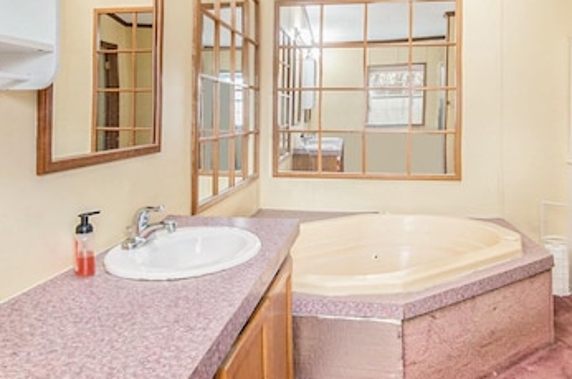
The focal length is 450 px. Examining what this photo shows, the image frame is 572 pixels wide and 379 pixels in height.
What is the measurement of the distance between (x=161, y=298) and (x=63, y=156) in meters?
0.51

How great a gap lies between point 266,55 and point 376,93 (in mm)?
945

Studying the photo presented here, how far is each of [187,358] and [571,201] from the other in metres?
3.08

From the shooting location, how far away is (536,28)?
3.06m

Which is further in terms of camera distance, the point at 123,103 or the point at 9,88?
the point at 123,103

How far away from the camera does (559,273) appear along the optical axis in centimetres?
309

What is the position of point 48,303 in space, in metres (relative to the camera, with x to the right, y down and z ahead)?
(-0.55, 0.26, 1.08)

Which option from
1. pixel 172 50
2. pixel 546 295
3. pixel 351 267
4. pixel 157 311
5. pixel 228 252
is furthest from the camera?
pixel 351 267

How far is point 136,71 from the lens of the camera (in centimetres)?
161

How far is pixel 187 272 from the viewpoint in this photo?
3.91 feet

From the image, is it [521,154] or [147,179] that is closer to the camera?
[147,179]

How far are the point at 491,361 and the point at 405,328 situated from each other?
0.63 meters

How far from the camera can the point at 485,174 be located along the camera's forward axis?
3.23 meters

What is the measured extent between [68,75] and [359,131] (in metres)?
2.39

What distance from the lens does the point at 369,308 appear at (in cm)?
187

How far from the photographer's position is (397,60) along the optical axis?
3628 millimetres

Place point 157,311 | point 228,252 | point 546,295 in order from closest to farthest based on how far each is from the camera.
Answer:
1. point 157,311
2. point 228,252
3. point 546,295

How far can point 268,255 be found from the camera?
137 centimetres

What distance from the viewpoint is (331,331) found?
6.22 ft

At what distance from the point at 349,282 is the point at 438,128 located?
1.99 metres

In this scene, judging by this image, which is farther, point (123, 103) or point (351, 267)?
point (351, 267)

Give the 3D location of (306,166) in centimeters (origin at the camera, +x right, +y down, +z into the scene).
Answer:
(16, -20, 358)

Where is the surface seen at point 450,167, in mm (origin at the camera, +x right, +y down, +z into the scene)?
(1204, -171, 3330)
